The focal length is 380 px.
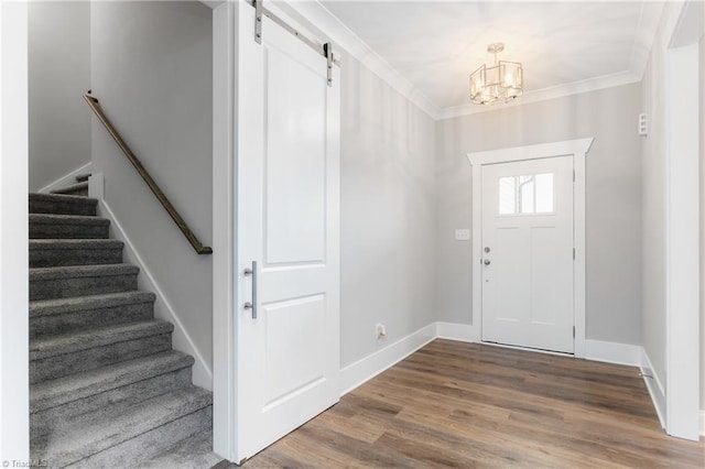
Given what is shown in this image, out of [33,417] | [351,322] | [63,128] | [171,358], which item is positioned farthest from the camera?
[63,128]

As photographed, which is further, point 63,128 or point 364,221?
point 63,128

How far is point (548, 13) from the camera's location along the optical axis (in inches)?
102

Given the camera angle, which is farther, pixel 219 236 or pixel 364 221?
pixel 364 221

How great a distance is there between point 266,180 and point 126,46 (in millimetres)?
1885

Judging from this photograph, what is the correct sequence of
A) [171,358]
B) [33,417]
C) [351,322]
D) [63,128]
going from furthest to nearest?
1. [63,128]
2. [351,322]
3. [171,358]
4. [33,417]

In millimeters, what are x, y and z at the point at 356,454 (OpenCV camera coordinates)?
(21, 1181, 2057)

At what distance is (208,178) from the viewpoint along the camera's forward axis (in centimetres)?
229

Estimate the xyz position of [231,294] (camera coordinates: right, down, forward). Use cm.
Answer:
(-62, 31, 198)

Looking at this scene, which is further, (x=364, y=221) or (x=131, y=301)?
(x=364, y=221)

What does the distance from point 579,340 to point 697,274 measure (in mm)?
1759

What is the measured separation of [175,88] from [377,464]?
257 cm

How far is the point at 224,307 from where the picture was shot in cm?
198

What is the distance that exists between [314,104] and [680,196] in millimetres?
2252

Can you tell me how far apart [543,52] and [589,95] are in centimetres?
95

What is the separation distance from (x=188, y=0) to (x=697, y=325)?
3.63 meters

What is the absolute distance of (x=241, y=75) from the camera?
1.99m

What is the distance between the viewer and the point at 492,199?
13.8 feet

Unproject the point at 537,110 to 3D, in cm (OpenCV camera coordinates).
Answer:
(191, -129, 397)

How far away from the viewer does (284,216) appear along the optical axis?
7.43 feet

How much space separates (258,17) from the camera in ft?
6.77

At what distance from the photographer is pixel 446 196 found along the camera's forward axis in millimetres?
4477

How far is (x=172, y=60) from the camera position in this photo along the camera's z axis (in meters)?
2.56
